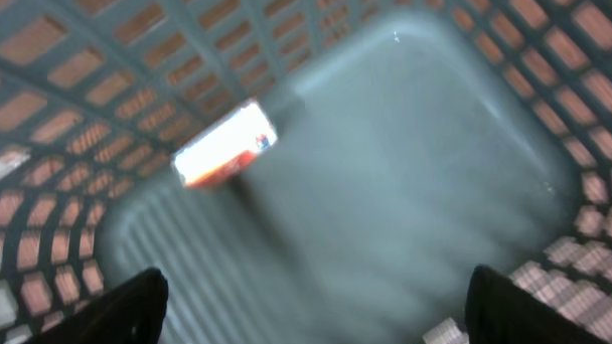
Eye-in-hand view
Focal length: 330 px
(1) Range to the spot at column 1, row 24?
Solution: 4.8 inches.
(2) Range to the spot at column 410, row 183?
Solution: 10.6 inches.
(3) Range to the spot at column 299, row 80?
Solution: 11.0 inches.
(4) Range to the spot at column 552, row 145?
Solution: 10.0 inches.
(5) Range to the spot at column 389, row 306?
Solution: 10.2 inches.
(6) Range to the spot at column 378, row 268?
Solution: 10.4 inches.
